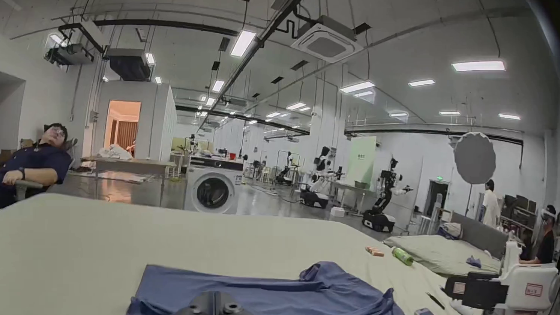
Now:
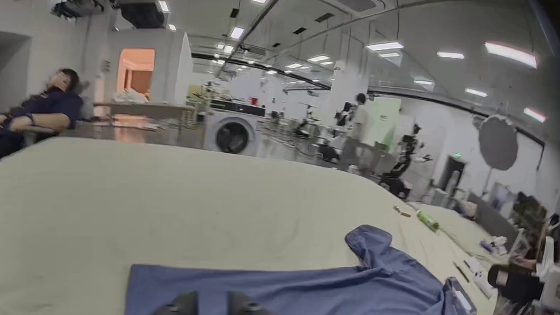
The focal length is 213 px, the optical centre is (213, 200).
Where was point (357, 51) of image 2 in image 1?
[332, 94]
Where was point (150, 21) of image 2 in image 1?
[136, 74]
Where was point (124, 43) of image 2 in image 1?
[112, 94]
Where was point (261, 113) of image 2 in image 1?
[240, 168]
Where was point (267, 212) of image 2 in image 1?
[232, 270]
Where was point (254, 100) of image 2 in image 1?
[232, 155]
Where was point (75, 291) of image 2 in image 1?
out of view
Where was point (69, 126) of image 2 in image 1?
[57, 181]
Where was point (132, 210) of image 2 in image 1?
[113, 271]
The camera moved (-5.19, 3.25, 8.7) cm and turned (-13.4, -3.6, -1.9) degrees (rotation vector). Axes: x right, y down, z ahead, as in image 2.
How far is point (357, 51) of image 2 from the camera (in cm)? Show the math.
Same point in image 1: (332, 94)
Lens distortion: too large to triangulate
Depth by eye ≈ 496.6 cm
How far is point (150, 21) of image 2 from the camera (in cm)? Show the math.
Same point in image 1: (136, 74)
Lens distortion: too large to triangulate
Depth by eye ≈ 462.3 cm
